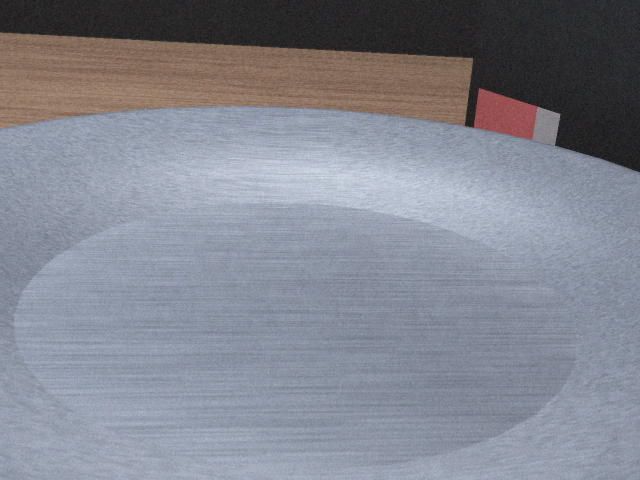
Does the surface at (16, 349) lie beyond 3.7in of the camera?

Yes.

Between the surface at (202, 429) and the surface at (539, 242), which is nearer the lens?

surface at (202, 429)

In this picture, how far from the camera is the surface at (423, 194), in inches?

10.6

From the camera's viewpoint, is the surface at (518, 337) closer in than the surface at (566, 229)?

Yes.

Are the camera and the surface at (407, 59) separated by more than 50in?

No.

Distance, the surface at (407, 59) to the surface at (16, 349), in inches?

17.3

